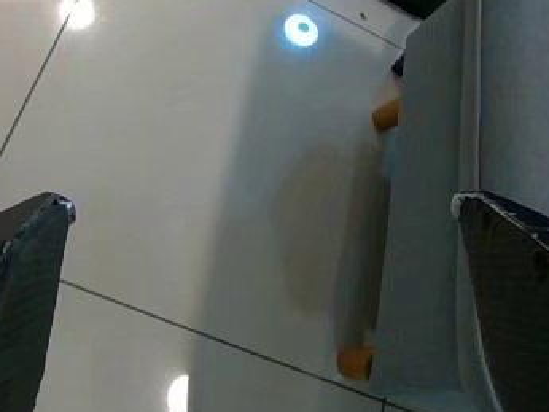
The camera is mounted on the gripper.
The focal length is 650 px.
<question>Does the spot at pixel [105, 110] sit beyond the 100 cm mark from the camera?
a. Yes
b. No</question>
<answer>b. No</answer>
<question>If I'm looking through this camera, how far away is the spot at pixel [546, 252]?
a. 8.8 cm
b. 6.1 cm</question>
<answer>a. 8.8 cm</answer>
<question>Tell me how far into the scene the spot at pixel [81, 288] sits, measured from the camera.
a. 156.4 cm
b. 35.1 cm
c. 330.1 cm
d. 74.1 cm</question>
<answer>d. 74.1 cm</answer>
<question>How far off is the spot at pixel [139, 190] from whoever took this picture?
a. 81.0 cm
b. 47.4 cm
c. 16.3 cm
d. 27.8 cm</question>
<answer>a. 81.0 cm</answer>
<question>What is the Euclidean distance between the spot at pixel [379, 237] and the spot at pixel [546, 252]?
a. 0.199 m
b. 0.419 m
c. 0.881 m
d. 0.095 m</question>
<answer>c. 0.881 m</answer>
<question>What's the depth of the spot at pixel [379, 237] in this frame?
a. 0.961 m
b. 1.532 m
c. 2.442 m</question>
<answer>a. 0.961 m</answer>
